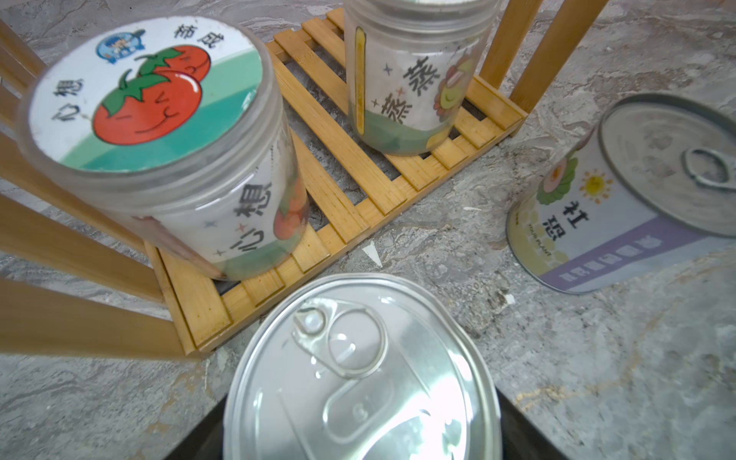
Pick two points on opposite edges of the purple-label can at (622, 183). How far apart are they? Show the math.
Physical size ≈ 7.4 cm
Endpoints: (601, 116), (650, 270)
Size in the image = √((650 − 601)² + (270 − 116)²) = 162 px
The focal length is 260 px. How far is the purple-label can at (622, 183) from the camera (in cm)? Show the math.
Distance = focal length × physical size ÷ size in the image = 260 × 7.4 ÷ 162 = 11.9 cm
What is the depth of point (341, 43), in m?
0.237
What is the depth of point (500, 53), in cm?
20.2
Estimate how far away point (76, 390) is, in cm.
14.3
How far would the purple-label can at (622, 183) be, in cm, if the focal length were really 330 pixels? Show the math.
Distance = focal length × physical size ÷ size in the image = 330 × 7.4 ÷ 162 = 15.1 cm
